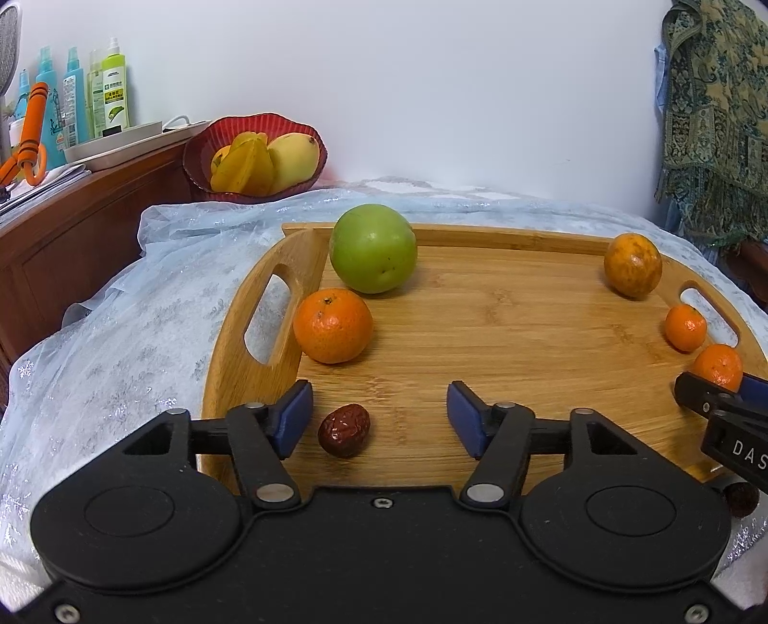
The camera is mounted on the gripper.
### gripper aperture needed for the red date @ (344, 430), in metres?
0.020 metres.

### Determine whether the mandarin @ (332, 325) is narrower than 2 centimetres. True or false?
False.

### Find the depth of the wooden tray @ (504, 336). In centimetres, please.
21.3 centimetres.

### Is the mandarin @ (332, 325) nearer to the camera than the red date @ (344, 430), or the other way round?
The red date.

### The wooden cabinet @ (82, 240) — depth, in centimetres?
27.9 centimetres.

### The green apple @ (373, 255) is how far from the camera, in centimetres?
21.7 centimetres.

